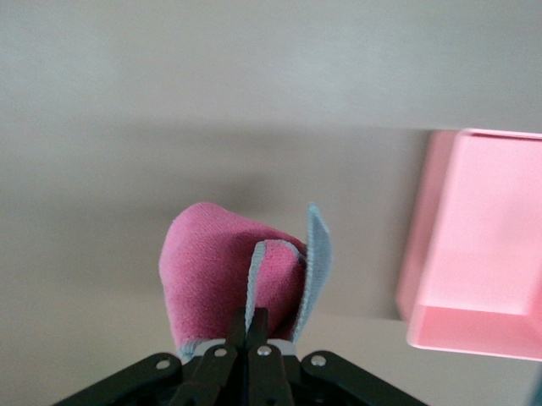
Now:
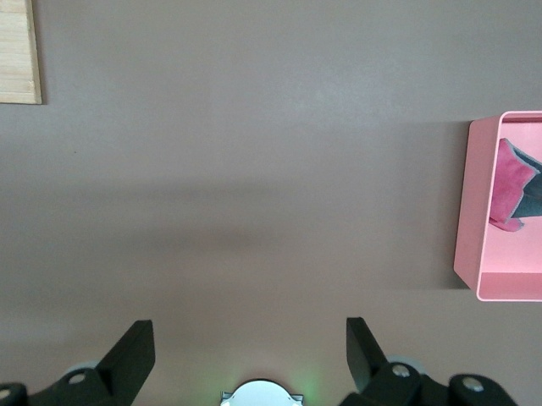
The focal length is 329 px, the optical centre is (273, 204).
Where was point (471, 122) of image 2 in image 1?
[435, 131]
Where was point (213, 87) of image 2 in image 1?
[120, 63]
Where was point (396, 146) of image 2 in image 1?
[341, 154]
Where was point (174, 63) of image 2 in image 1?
[69, 27]
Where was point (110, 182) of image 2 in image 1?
[4, 168]
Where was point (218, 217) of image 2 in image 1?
[129, 219]
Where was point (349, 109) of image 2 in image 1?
[285, 104]
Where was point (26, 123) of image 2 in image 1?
out of view
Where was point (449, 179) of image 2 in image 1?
[402, 198]
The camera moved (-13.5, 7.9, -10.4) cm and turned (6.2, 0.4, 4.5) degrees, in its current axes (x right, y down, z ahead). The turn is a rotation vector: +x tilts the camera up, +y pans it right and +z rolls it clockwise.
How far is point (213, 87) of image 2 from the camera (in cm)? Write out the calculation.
Same point in image 1: (120, 63)
Lens distortion: small
Corrected for the turn = (120, 63) rotated by (-6.2, -0.4, -4.5) degrees = (114, 115)
Parallax in x = 114 − 213 = -99 px
Pixels from centre = 114 − 273 = -159 px
Depth = (focal length × move right − pixels from centre × move ahead) / parallax = (329 × (-13.5) − (-159) × (-10.4)) / (-99) = (-4441.5 − 1653.6) / (-99) = -6095.1 / (-99) = 61.6 cm
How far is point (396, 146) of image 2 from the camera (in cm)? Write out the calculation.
Same point in image 1: (341, 154)
Lens distortion: small
Corrected for the turn = (341, 154) rotated by (-6.2, -0.4, -4.5) degrees = (335, 185)
Parallax in x = 335 − 396 = -61 px
Pixels from centre = 335 − 273 = 62 px
Depth = (focal length × move right − pixels from centre × move ahead) / parallax = (329 × (-13.5) − 62 × (-10.4)) / (-61) = (-4441.5 − (-644.8)) / (-61) = -3796.7 / (-61) = 62.2 cm
